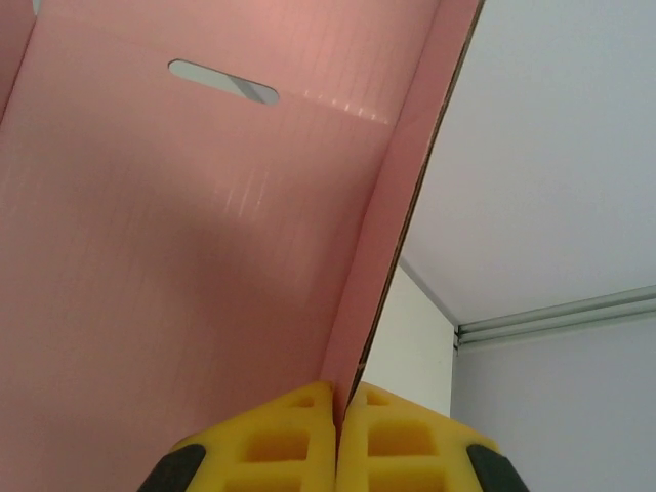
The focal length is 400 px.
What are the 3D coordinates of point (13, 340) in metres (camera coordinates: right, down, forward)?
(-0.081, 0.024, 0.101)

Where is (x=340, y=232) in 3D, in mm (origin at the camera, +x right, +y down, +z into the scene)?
(3, -4, 105)

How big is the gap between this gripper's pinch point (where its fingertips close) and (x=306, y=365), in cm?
1.5

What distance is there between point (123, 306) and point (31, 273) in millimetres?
25

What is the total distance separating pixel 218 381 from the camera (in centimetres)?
10.5

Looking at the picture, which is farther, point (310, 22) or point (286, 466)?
point (310, 22)

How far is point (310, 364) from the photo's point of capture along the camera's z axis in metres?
0.106

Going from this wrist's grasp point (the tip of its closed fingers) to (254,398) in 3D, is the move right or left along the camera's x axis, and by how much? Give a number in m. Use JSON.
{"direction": "left", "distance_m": 0.021}

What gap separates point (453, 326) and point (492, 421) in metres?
0.180

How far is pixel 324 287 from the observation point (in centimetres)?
10.5

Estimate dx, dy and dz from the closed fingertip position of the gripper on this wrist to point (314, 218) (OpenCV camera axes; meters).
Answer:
(-0.005, -0.043, 0.011)

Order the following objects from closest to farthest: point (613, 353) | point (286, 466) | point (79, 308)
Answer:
point (286, 466)
point (79, 308)
point (613, 353)

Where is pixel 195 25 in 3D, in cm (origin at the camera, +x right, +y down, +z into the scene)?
(-3.5, -5.7, 10.2)

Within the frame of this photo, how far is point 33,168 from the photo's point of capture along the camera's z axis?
10.0 centimetres

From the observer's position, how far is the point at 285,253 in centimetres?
10.5

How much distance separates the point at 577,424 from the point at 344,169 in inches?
24.95

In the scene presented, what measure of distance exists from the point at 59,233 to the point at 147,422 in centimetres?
5.4

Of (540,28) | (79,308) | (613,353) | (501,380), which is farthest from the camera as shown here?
(501,380)

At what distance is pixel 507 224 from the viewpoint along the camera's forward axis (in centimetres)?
57.1

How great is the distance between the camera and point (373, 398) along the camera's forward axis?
81 mm

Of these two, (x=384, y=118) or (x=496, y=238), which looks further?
(x=496, y=238)

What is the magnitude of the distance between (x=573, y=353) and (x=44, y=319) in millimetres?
715

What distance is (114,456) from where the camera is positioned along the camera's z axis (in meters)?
0.104

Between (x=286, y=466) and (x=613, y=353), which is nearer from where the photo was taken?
(x=286, y=466)

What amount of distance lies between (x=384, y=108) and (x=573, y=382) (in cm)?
65.7

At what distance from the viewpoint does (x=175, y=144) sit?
0.337ft

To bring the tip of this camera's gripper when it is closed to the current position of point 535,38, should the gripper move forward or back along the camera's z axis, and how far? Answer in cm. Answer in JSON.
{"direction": "forward", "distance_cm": 29.7}
